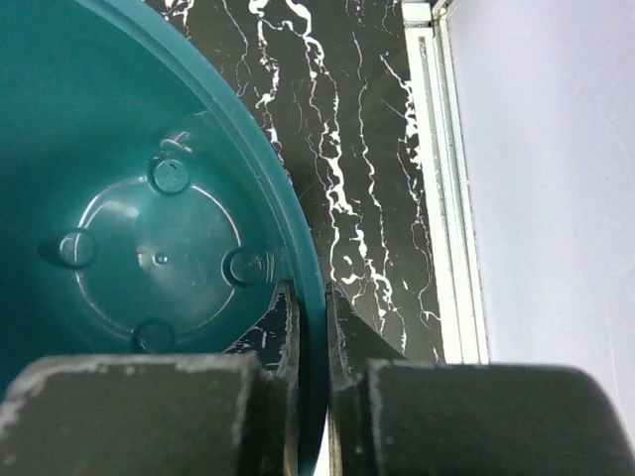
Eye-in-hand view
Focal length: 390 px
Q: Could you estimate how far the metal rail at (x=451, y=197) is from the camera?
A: ~43.7 centimeters
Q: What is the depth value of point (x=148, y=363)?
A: ~3.6 centimeters
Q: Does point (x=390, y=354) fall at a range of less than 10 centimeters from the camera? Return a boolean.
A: true
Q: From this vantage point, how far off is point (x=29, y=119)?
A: ~14.1 centimeters
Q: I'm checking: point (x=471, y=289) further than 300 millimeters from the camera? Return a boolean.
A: true
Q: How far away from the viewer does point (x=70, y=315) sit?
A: ~16.0 centimeters
